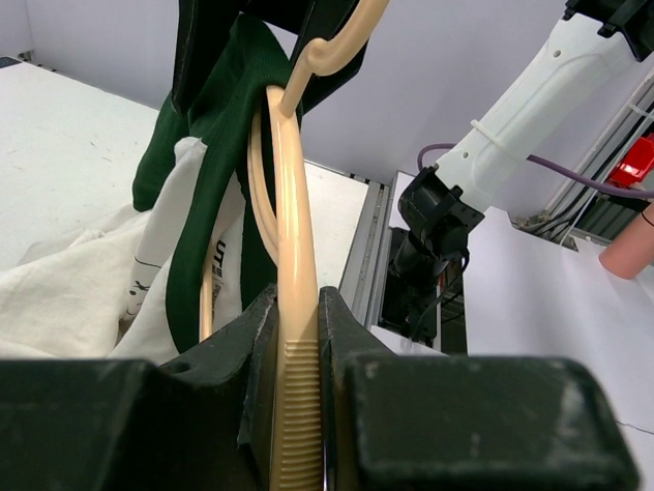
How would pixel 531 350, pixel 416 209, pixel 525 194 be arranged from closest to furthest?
pixel 416 209, pixel 531 350, pixel 525 194

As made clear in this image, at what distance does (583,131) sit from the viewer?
2.198ft

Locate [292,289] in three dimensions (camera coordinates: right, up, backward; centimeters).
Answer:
(-1.0, -1.3, -12.0)

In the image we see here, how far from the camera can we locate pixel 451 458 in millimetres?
30

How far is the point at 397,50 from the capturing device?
660mm

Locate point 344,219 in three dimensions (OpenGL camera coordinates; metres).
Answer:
(0.026, 0.040, -0.622)

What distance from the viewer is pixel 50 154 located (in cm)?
54.3

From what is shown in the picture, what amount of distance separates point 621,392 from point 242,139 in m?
0.580

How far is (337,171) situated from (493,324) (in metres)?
0.387

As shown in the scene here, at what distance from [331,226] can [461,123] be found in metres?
0.308

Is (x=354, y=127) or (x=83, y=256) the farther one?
(x=354, y=127)

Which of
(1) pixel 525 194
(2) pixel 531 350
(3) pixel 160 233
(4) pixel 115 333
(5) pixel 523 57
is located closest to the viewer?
(3) pixel 160 233

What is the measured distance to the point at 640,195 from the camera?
0.471 metres

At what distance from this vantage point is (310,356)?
109mm

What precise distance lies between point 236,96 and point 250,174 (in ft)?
0.115

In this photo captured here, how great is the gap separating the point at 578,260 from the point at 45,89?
0.972 meters

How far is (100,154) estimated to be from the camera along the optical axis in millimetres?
572

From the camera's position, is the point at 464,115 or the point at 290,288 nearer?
the point at 290,288

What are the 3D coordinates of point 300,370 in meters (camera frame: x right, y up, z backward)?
(-0.007, -0.033, -0.106)

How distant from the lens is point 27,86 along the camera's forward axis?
0.657 m

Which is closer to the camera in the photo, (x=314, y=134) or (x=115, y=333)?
(x=115, y=333)

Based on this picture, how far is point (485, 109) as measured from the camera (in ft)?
2.240

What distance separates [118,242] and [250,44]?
0.219m
